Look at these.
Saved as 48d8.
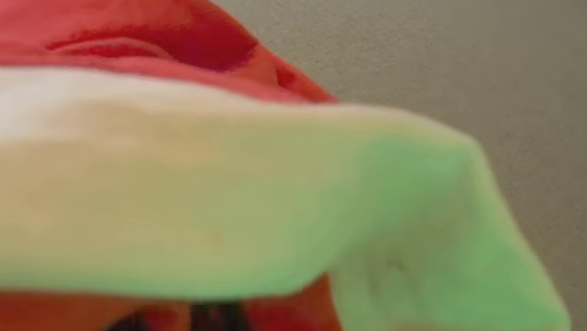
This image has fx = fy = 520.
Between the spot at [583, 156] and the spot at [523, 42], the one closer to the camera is the spot at [583, 156].
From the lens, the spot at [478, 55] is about 485 millimeters away.
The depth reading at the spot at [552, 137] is 428 millimeters.
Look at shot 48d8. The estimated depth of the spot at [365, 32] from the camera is 438 millimeters.
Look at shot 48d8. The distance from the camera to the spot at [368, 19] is 457 millimeters.
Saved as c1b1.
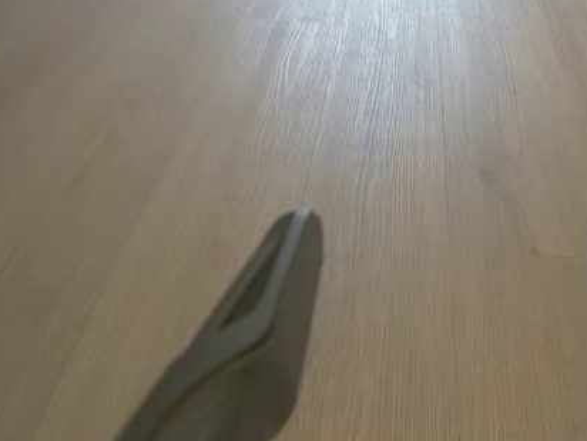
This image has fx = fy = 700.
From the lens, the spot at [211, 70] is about 1149 millimeters away.
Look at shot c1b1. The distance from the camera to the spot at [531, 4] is 1319 millimeters.
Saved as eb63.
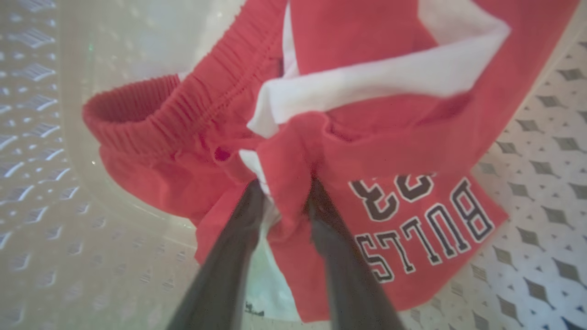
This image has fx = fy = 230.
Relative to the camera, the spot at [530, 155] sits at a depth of 97 millimeters.
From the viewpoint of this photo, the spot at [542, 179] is 92 millimeters away.
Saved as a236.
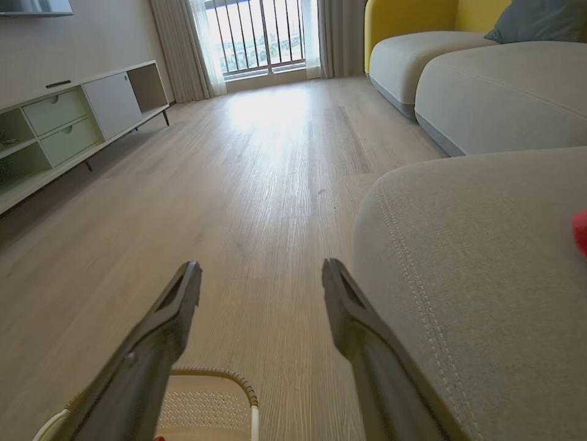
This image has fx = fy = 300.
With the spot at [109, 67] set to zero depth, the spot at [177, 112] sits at 734 millimeters.
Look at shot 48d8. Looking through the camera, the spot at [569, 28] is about 628 millimeters away.
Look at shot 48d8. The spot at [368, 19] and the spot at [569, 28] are 285 millimeters apart.
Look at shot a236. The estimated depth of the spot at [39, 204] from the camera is 1447 millimeters.
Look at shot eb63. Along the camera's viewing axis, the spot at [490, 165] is 111 millimeters out.
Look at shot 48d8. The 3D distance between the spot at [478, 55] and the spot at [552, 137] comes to 97 millimeters.
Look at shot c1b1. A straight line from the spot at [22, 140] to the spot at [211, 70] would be 283 millimeters long.
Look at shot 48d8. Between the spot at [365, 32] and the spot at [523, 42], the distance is 188 millimeters.
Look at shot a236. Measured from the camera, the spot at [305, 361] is 596 millimeters away.
